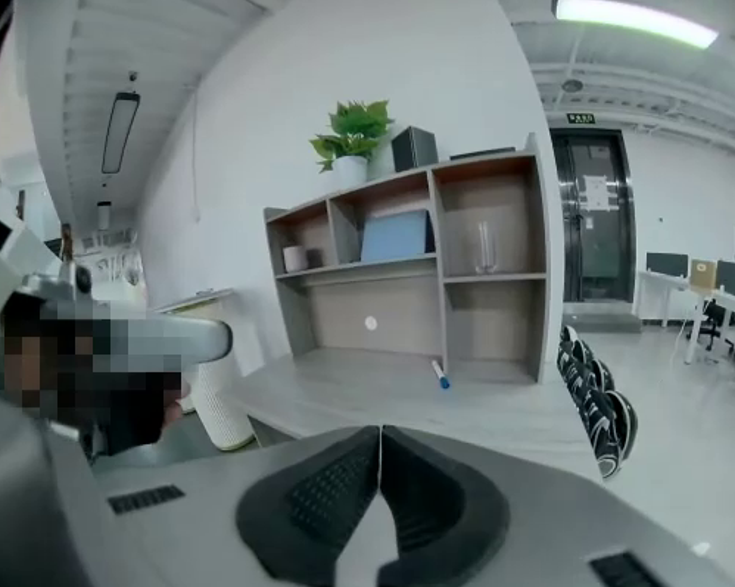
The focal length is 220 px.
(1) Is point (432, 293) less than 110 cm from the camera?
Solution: yes
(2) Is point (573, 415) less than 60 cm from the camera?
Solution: yes
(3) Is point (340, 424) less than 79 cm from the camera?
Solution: yes
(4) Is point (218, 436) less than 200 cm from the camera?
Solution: yes
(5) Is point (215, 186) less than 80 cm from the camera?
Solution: no
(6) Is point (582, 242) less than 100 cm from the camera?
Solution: no
